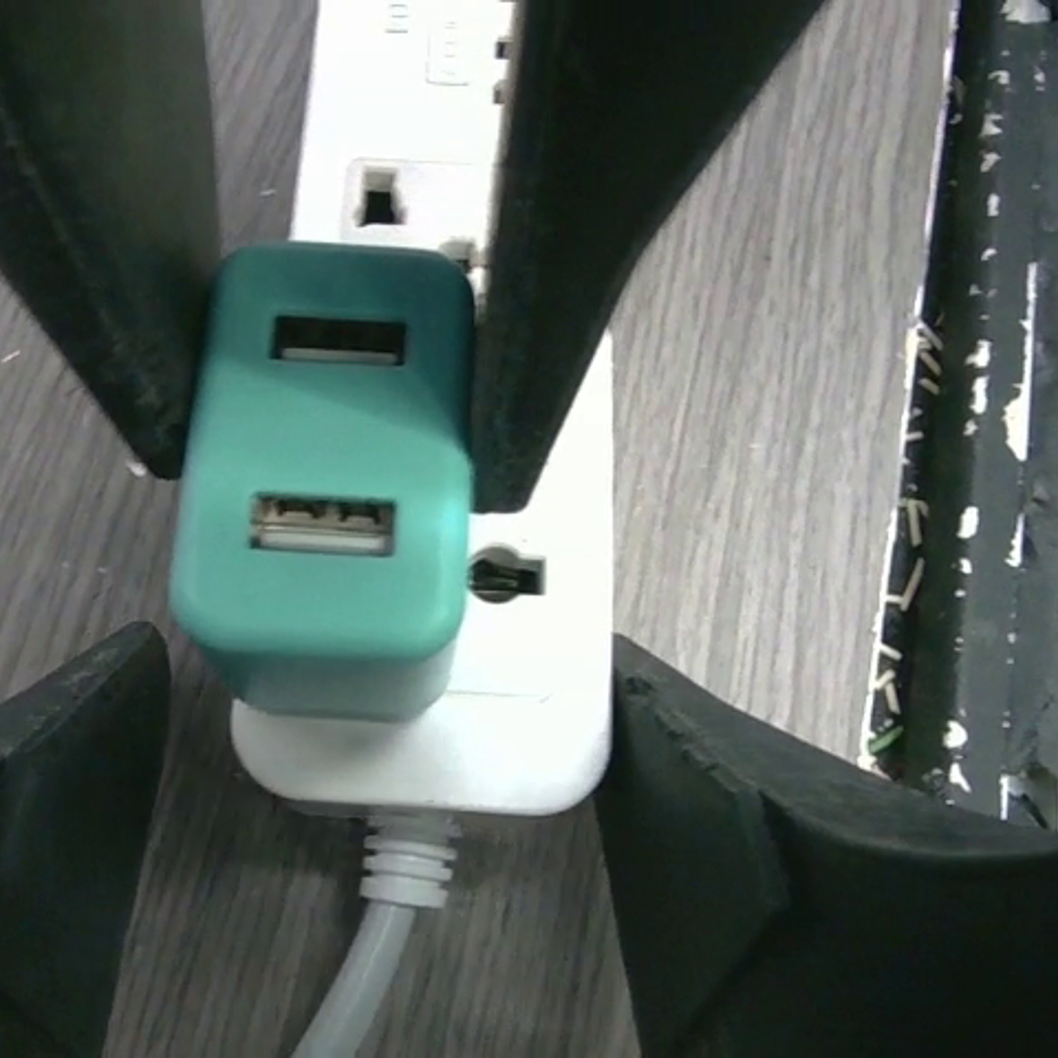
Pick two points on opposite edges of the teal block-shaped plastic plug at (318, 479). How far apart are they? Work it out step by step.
Actual span ≈ 2.5 cm
Opposite edges: (184, 469), (470, 491)
Span in the image = sqrt((470 - 184)^2 + (491 - 469)^2) = 287 px
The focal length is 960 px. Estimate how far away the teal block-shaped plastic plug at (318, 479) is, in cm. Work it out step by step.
Depth = focal length * actual span / span in the image = 960 * 2.5 / 287 = 8.4 cm
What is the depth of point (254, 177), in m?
0.18
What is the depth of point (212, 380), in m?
0.09
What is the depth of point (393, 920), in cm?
13.1
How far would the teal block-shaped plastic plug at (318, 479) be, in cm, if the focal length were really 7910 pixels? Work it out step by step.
Depth = focal length * actual span / span in the image = 7910 * 2.5 / 287 = 68.9 cm
